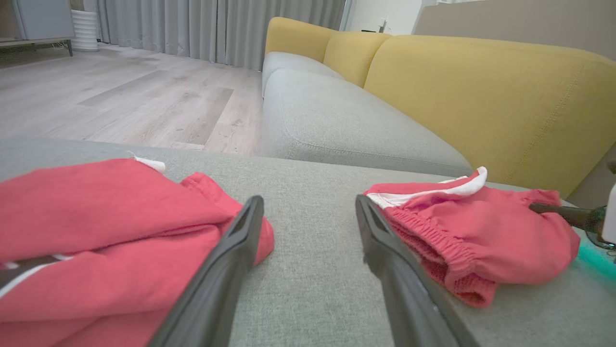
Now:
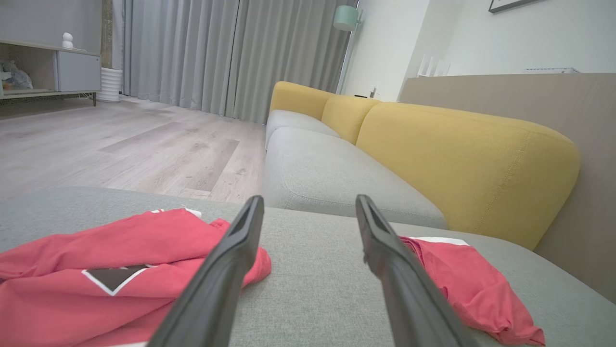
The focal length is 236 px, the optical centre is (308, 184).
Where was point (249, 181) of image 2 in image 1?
[246, 133]
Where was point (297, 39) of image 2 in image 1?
out of view
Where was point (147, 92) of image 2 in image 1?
[128, 38]
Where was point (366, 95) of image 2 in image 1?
[375, 30]
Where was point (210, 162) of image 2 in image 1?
[202, 113]
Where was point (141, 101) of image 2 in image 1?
[123, 49]
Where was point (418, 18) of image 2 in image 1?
out of view
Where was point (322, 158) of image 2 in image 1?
[329, 101]
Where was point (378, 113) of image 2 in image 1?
[390, 49]
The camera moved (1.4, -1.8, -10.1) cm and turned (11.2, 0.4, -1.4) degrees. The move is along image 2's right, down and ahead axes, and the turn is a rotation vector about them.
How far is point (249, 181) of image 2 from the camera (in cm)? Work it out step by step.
Match in image 1: (246, 133)
Lens distortion: small
Corrected for the turn = (246, 133) rotated by (-11.2, -0.4, 1.4) degrees = (246, 178)
Disparity in x = 246 - 249 = -3 px, too small to triangulate
Depth by eye: about 144.7 cm
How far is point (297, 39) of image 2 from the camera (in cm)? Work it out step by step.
Match in image 1: out of view, so can't triangulate
Depth by eye: about 325.3 cm
